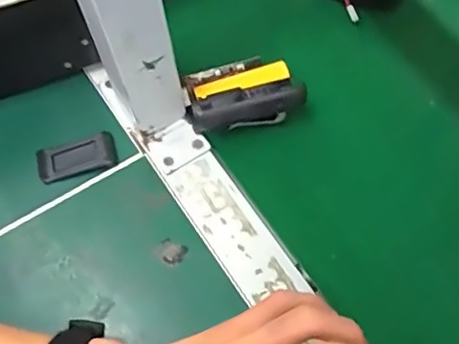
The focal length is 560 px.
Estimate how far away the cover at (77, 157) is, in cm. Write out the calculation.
Endpoints: (37, 170), (116, 147)
True size ≈ 6.0 cm
Size in the image = √((116 - 37)² + (170 - 147)²) = 82 px
Distance from the camera = focal length · true size / size in the image = 560 · 6.0 / 82 = 41.0 cm
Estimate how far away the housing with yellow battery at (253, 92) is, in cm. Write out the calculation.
Endpoints: (186, 110), (307, 94)
True size ≈ 9.1 cm
Size in the image = √((307 - 186)² + (110 - 94)²) = 122 px
Distance from the camera = focal length · true size / size in the image = 560 · 9.1 / 122 = 41.8 cm
